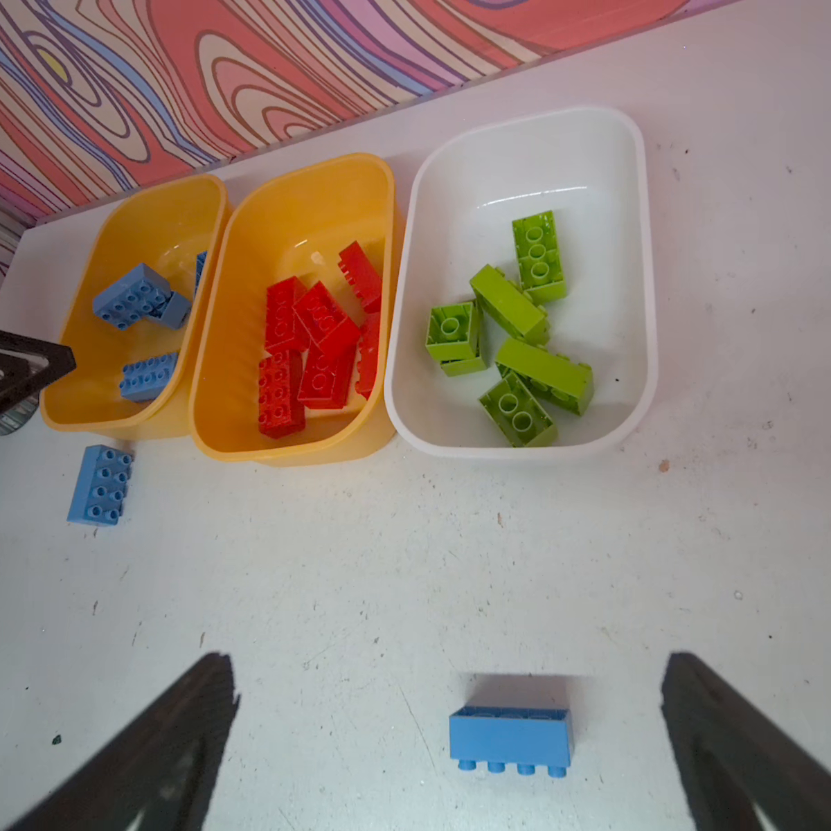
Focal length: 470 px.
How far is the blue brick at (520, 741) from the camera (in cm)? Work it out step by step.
Actual size ≈ 6.3 cm
Endpoints: (450, 739), (570, 743)
Apparent size = √((570 − 450)² + (743 − 739)²) = 120 px
Depth = focal length × actual size / apparent size = 470 × 6.3 / 120 = 24.7 cm
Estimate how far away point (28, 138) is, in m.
0.59
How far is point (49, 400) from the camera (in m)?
0.42
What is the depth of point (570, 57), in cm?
44.6
